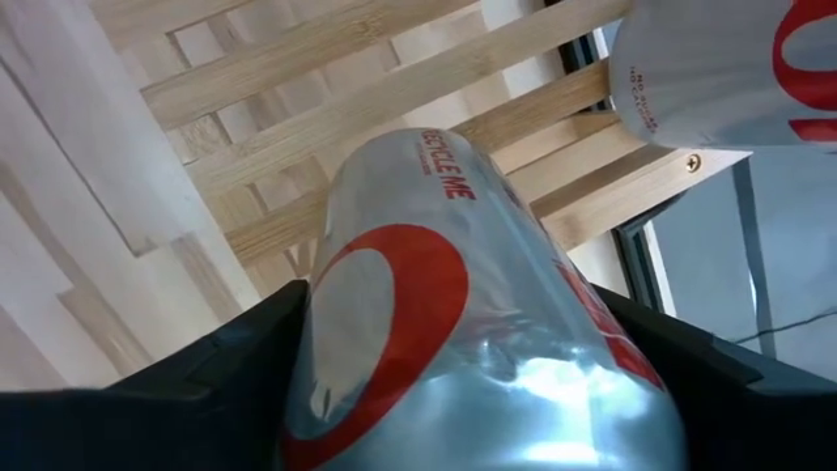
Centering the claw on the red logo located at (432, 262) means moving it 0.8 centimeters to the left and 2.4 centimeters up.
